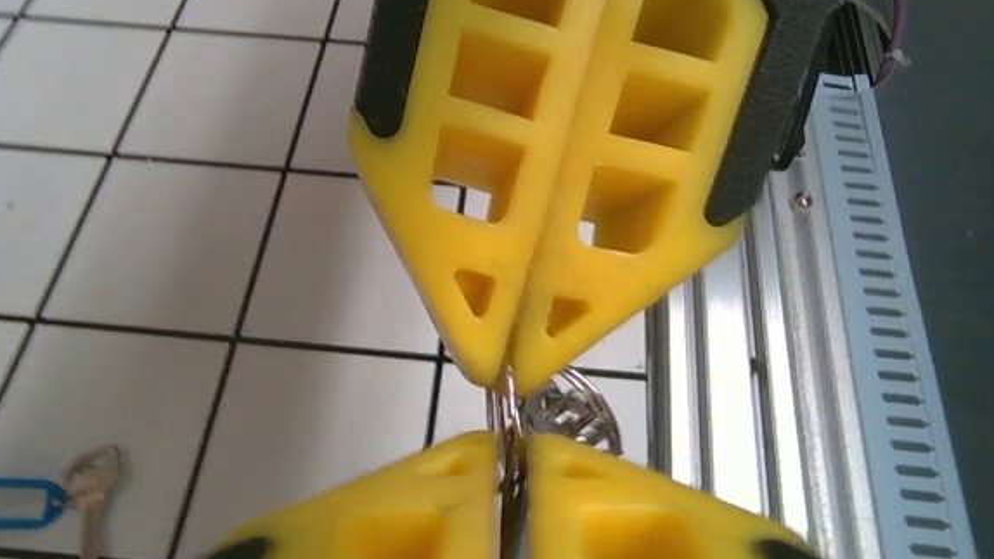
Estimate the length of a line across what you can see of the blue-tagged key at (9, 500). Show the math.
Actual span ≈ 2.0 cm
Edge pixels: (9, 478), (9, 528)
Apparent span = 528 - 478 = 50 px
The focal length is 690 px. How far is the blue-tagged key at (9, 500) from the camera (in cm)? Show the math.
Distance = focal length × actual span / apparent span = 690 × 2.0 / 50 = 27.6 cm
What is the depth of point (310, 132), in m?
0.39
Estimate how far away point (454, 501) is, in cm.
7.2
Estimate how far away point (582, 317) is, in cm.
8.8
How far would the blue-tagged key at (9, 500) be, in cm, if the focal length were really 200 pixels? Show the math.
Distance = focal length × actual span / apparent span = 200 × 2.0 / 50 = 8.0 cm
